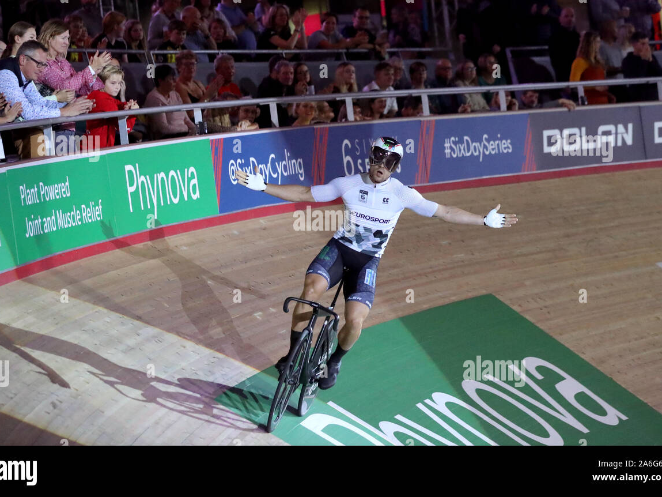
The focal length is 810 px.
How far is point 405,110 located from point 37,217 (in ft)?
17.1

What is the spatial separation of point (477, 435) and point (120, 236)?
12.2 feet

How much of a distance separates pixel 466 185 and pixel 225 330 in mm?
5102

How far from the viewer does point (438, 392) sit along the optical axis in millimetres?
5616

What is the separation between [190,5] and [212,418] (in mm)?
6397

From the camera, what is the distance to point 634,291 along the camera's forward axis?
24.3ft

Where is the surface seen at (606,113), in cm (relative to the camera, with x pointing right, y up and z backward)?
(387, 189, -1135)

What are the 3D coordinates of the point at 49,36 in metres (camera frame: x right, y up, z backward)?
(-2.28, 1.73, -6.53)

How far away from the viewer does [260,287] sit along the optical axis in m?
6.82

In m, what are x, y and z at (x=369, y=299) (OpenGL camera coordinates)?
(0.24, -0.32, -5.05)

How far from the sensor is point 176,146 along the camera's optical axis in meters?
7.72

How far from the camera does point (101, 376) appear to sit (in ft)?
16.7

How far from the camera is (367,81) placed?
1121 cm

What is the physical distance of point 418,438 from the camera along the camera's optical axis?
500cm

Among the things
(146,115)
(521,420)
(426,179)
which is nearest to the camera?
(521,420)

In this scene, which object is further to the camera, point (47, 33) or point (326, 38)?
point (326, 38)

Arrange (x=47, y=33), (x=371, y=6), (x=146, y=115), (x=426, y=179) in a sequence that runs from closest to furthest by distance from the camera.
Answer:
(x=47, y=33) < (x=146, y=115) < (x=426, y=179) < (x=371, y=6)

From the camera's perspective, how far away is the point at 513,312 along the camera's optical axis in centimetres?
681

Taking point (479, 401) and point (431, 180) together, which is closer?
point (479, 401)

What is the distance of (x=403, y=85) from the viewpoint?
10.9 metres

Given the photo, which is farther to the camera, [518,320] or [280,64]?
[280,64]

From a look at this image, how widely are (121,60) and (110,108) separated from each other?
6.13ft

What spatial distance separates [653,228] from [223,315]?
5235mm
